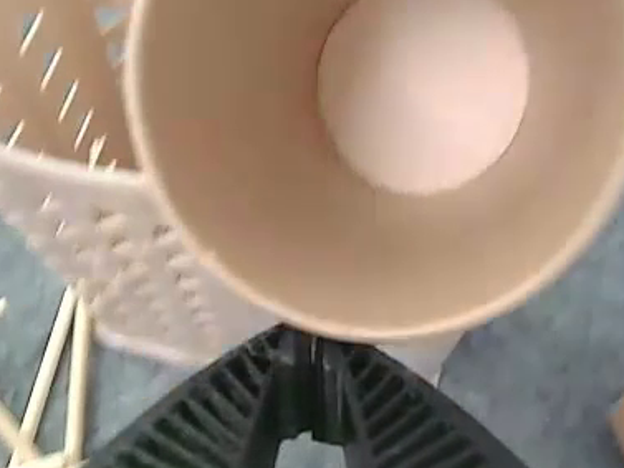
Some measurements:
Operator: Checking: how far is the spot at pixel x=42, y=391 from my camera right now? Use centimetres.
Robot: roughly 30.2 centimetres
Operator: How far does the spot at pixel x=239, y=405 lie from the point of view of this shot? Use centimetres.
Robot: roughly 11.2 centimetres
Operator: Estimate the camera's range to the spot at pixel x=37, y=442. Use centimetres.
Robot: roughly 29.7 centimetres
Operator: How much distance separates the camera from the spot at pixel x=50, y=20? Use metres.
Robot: roughly 0.215 metres
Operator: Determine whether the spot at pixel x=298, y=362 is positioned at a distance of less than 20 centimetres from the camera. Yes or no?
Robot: yes
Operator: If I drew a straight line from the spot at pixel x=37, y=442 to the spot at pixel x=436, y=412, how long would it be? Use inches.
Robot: roughly 9.2 inches
